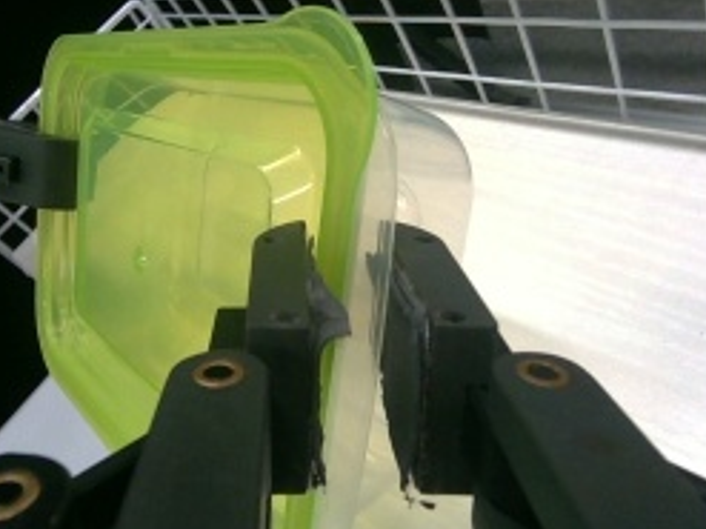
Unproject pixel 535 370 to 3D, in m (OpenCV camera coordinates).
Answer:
(0.021, 0.012, 0.076)

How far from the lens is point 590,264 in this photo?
177 millimetres

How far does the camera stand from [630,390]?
15.6 cm

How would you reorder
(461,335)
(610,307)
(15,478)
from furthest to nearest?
(610,307) > (461,335) > (15,478)

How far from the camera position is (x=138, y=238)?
19.5 cm

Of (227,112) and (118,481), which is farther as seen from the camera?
(227,112)

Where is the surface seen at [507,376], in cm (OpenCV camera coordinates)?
(1.7, 1.3, 7.3)

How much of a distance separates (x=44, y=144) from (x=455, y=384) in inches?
6.64

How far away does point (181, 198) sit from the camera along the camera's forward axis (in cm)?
18.5

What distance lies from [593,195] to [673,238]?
0.085ft

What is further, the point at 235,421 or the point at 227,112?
the point at 227,112

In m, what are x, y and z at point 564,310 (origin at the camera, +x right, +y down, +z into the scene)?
(0.056, 0.012, 0.174)

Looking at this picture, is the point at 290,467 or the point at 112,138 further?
the point at 112,138

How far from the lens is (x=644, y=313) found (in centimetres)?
16.3

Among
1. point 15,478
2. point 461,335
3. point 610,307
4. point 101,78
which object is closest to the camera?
point 15,478

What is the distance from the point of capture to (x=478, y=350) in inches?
3.08

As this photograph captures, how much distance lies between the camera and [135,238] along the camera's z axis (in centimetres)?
19.6

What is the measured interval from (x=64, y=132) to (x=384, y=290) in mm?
159

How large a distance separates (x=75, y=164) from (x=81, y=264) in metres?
0.03

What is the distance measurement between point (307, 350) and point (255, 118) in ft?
0.34

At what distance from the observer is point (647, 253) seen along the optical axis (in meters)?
0.17

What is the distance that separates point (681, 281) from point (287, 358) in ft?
0.41

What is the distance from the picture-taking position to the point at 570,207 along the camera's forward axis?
0.623 feet
